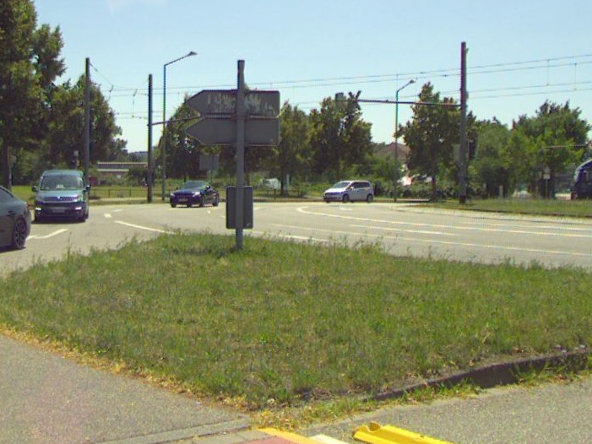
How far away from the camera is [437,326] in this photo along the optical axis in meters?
7.23

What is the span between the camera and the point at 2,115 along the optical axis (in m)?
44.1

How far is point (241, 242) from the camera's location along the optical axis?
47.6 feet

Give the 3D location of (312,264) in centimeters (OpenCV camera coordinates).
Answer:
(18, 58, 1215)

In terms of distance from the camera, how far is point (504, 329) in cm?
713

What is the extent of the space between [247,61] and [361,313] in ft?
27.8

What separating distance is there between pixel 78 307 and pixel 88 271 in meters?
2.40

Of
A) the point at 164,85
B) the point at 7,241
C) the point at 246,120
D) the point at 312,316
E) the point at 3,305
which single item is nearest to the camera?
the point at 312,316

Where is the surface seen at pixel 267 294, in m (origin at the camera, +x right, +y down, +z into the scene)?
(-0.33, 0.73, 8.95)

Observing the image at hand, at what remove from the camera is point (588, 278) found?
10783mm

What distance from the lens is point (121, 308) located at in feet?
25.7

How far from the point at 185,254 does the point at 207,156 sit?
52468 millimetres

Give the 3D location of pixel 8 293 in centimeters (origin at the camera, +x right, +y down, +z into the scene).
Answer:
(-316, 78, 883)

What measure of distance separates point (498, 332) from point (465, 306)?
93 centimetres

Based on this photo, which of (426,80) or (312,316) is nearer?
(312,316)

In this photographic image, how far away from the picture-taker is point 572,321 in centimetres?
771

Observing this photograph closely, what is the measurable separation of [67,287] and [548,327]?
496 cm

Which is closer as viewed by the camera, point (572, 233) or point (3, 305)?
point (3, 305)

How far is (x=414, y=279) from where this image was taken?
10.6 metres

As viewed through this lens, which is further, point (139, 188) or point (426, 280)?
point (139, 188)

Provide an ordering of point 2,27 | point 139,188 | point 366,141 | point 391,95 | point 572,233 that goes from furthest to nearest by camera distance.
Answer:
point 366,141 > point 139,188 > point 391,95 > point 2,27 > point 572,233

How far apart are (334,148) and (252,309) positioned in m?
67.6

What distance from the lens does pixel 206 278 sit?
1040cm
